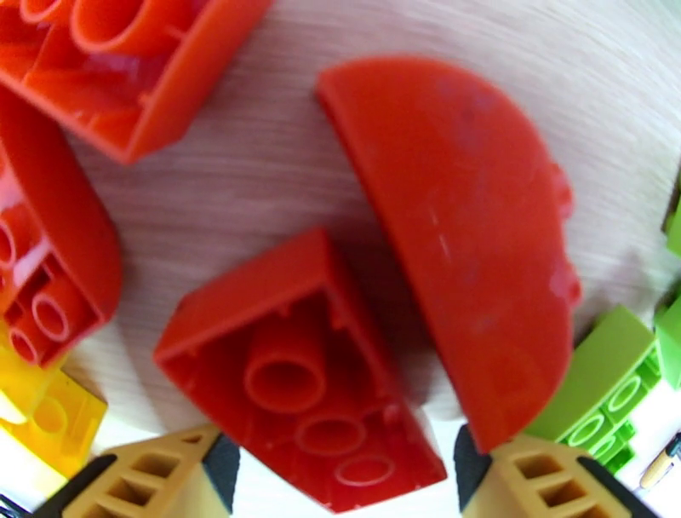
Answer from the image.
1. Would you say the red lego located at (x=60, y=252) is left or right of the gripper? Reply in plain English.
For the red lego located at (x=60, y=252), it's left.
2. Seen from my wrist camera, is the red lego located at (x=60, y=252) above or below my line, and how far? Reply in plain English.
Moving 6.7 cm up aligns it.
